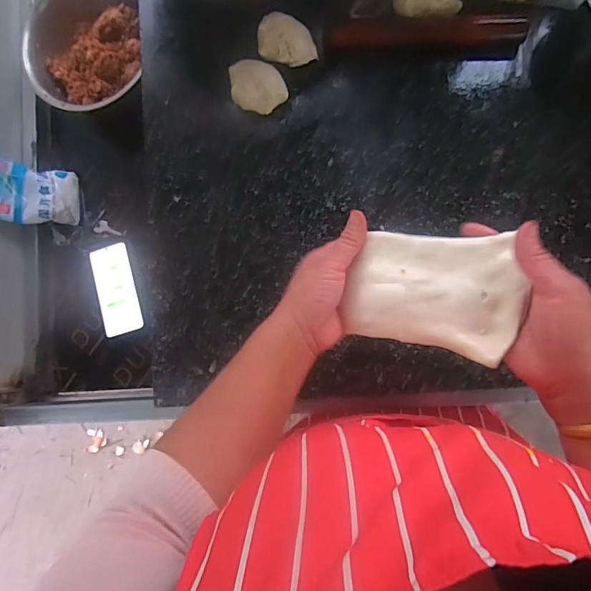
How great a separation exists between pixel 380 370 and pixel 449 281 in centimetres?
16.8

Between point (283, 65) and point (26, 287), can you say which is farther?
point (26, 287)

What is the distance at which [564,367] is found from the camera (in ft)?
0.996

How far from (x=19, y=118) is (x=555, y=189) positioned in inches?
34.36

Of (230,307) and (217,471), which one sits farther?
(230,307)

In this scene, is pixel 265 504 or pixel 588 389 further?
pixel 588 389

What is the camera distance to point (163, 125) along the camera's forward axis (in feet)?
1.809

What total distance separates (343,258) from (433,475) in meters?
0.212

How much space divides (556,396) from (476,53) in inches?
15.84

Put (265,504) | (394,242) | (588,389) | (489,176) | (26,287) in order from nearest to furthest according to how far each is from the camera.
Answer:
1. (265,504)
2. (588,389)
3. (394,242)
4. (489,176)
5. (26,287)

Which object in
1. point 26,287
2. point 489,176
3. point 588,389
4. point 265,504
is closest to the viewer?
point 265,504

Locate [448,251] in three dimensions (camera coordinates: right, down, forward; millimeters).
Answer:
(131, -38, 366)

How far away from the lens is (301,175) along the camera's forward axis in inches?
20.60

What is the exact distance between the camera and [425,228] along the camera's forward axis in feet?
1.644

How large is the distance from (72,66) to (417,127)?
626 millimetres

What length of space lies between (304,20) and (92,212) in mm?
496

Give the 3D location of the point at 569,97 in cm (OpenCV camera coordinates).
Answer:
(31.2, -22.5, 48.7)

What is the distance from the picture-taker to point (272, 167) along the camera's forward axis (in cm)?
52.9

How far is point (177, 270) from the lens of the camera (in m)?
0.536

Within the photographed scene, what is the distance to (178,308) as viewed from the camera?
53.3cm

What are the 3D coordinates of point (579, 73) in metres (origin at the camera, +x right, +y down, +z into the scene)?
(0.321, -0.251, 0.484)

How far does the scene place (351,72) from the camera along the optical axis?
20.51 inches

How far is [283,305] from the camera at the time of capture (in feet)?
1.237
